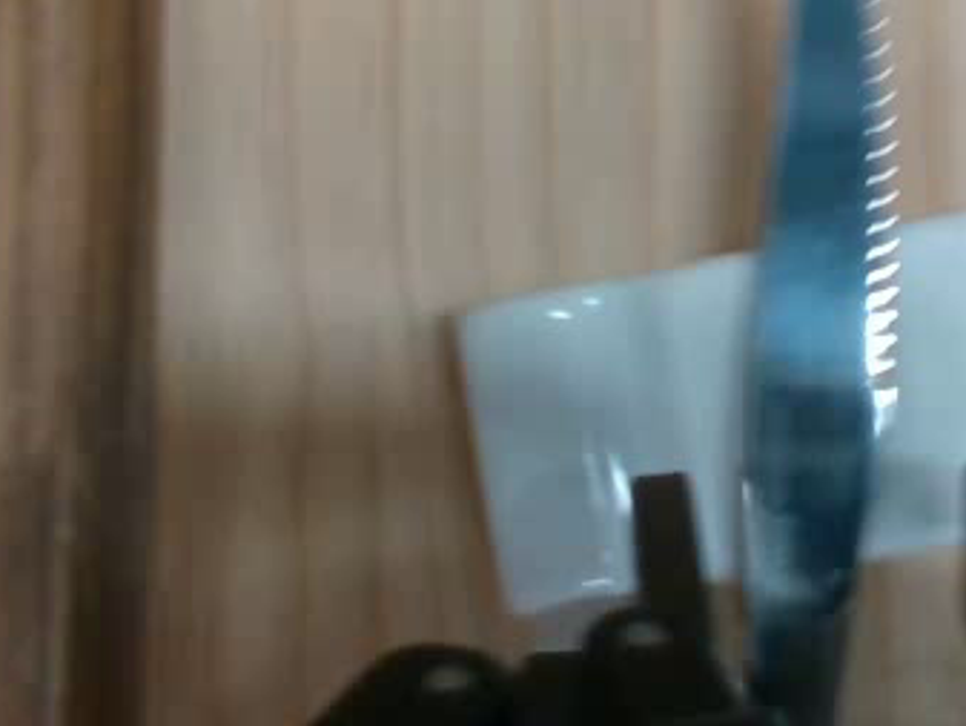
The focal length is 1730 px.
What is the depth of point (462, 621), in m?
0.26
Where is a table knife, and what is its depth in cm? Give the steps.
Location: (818, 222)
Edge pixels: (750, 324), (893, 327)
Span in pixels = √((893 − 750)² + (327 − 324)²) = 143 px
Physical span ≈ 1.9 cm
Distance from the camera = focal length × physical span / span in pixels = 1730 × 1.9 / 143 = 23.0 cm
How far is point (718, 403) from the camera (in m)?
0.24
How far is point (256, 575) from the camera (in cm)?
26.4
